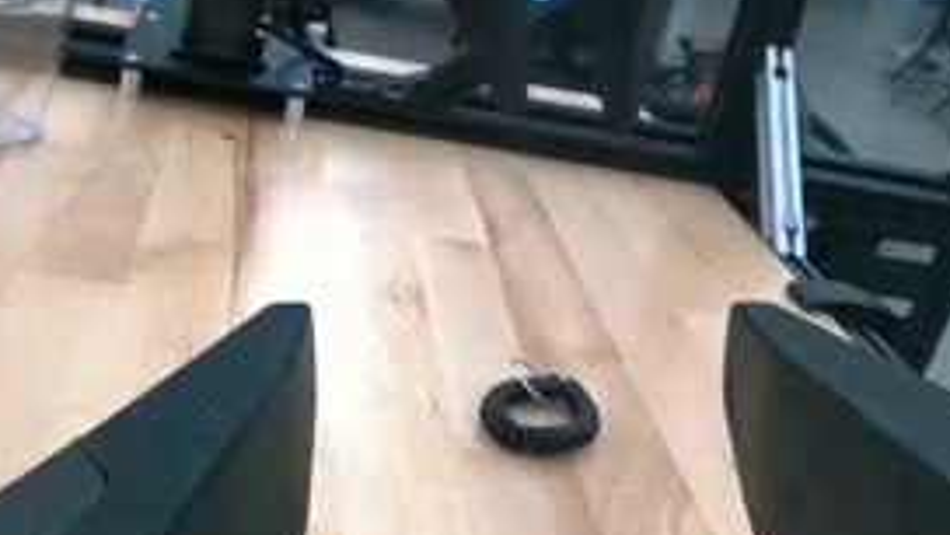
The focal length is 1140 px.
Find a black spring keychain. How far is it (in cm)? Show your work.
Location: (529, 438)
Endpoints: (488, 396), (594, 434)
Span in pixels = √((594 - 488)² + (434 - 396)²) = 113 px
Real span ≈ 4.5 cm
Depth = focal length × real span / span in pixels = 1140 × 4.5 / 113 = 45.4 cm
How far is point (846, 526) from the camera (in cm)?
8.1
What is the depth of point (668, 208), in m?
0.75
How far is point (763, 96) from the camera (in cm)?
78.9
